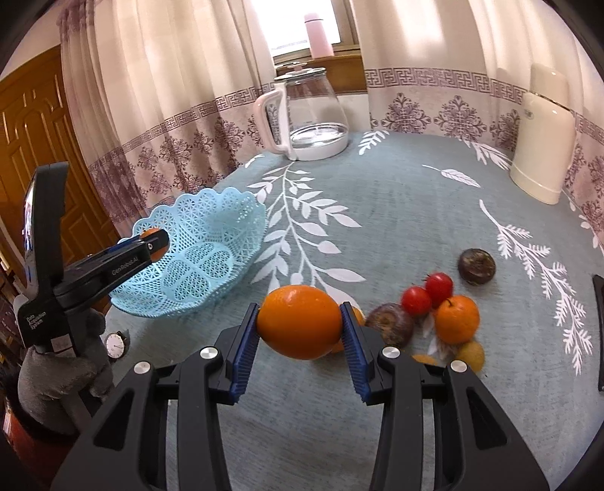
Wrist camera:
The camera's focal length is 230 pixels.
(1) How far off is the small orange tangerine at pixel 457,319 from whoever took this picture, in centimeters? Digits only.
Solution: 13.9
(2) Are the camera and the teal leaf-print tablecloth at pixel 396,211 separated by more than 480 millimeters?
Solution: No
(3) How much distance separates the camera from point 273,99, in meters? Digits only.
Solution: 0.374
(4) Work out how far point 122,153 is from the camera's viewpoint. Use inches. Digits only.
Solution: 39.4
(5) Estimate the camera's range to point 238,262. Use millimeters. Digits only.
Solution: 274
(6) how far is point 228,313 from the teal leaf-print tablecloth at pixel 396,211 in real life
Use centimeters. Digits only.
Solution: 23.8
